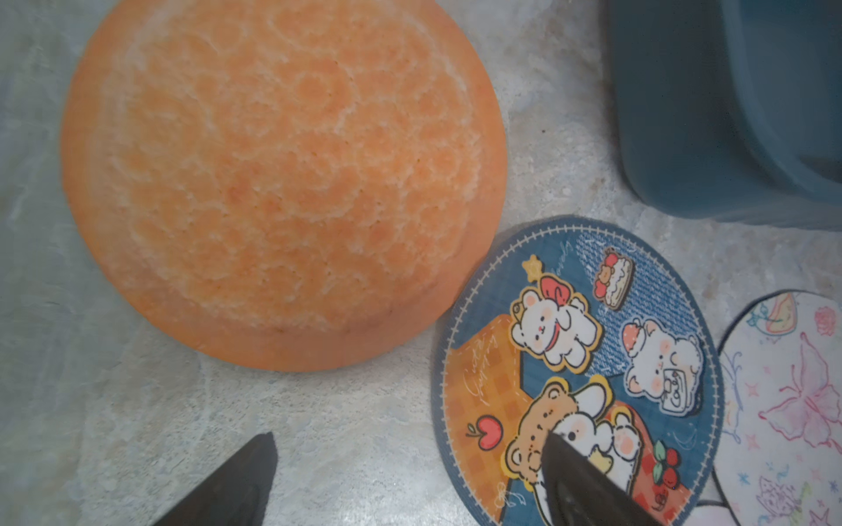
Quick check: fingertips to the bear coaster at (577, 351), along the approach axis, how far?
Answer:
Approx. 0.066 metres
Would you need to slide right to line up with the bear coaster at (577, 351)? Answer yes or no.
Answer:
Yes
how far is the hand from the orange coaster at (285, 139) at the finger tips
Answer:
Approx. 0.132 metres
how far sideways is the teal storage box at (726, 72) from the tool tip
Answer:
Right: 0.134 metres
How much do I need to move up or down, in my own frame, to center the gripper on the teal storage box at (726, 72)?
Answer:
Up: 0.102 metres
